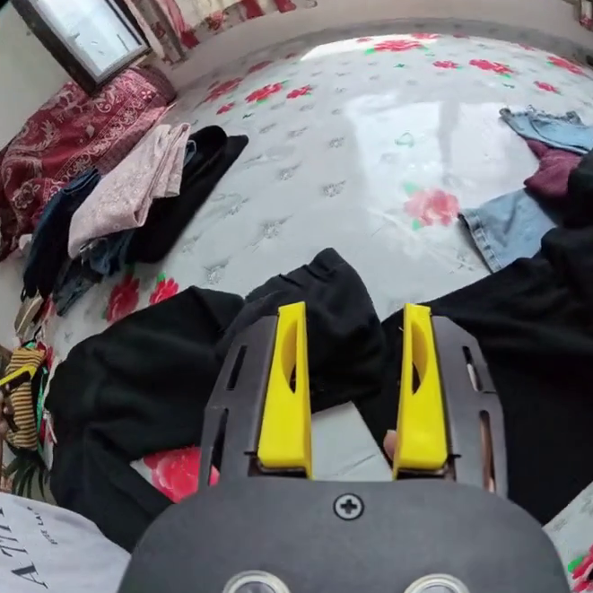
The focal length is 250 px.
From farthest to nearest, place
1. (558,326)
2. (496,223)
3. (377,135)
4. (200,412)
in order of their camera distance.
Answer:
(377,135) > (200,412) > (496,223) > (558,326)

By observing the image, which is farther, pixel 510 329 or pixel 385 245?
pixel 385 245

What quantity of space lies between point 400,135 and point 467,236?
290 millimetres

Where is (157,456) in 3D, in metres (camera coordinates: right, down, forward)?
(-0.255, 0.267, 0.358)

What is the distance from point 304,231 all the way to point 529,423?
429 mm

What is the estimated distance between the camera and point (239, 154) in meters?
0.61

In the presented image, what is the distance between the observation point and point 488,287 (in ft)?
0.85

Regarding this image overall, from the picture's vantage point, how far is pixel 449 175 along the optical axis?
35.9cm

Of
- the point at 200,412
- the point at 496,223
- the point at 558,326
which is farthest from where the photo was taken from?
the point at 200,412

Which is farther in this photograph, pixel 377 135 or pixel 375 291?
pixel 377 135

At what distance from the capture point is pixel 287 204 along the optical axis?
46.0 centimetres

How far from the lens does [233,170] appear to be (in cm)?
58.9

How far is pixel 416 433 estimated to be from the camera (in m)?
0.06

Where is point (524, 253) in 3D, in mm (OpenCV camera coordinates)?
(314, -67, 256)

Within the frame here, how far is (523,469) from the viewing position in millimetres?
166

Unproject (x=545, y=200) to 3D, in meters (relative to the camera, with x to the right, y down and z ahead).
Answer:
(0.390, -0.167, 0.257)

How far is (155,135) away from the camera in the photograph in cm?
46.7

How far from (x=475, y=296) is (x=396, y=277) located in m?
0.11

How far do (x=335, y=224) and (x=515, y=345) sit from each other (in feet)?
1.03

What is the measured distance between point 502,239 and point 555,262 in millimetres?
84

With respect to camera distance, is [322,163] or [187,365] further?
[322,163]

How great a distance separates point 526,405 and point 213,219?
0.63 m

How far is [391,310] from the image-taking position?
1.010ft
